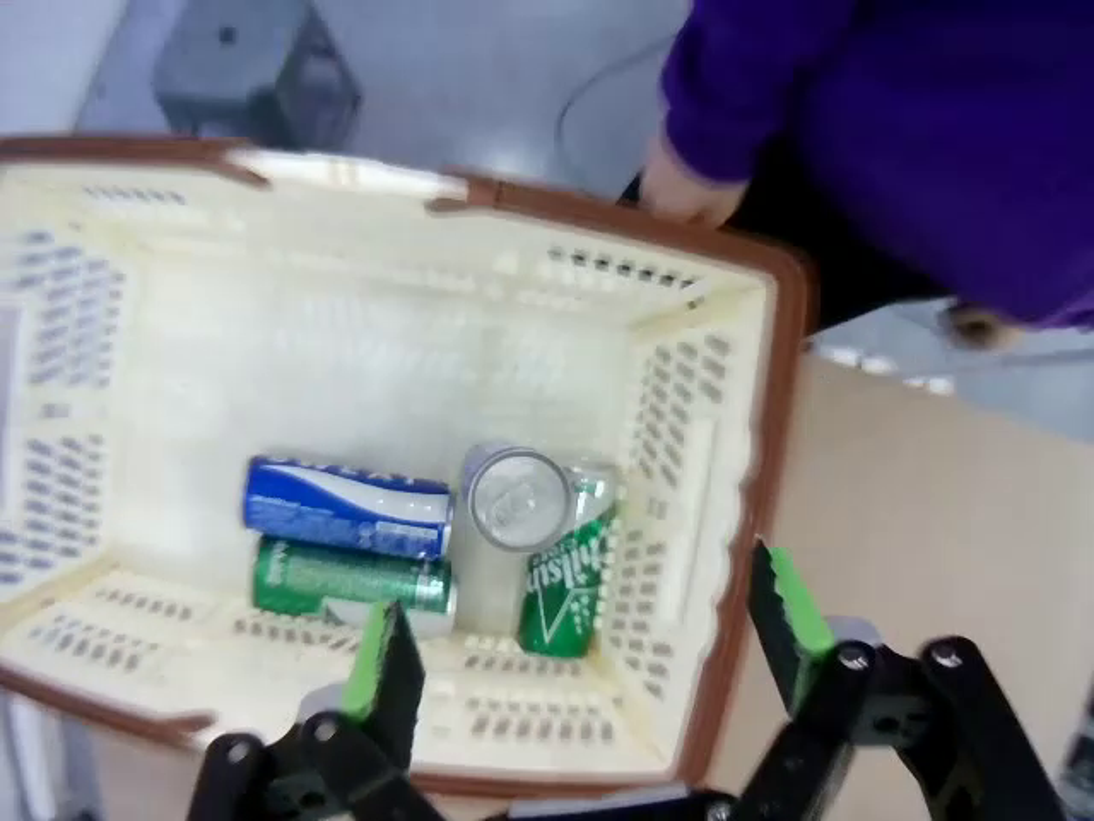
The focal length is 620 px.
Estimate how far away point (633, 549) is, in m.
0.360
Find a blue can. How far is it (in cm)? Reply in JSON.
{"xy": [344, 500], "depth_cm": 35.9}
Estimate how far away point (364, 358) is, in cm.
40.4
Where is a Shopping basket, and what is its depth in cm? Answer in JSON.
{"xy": [778, 430], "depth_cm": 24.0}
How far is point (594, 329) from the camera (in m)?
0.429
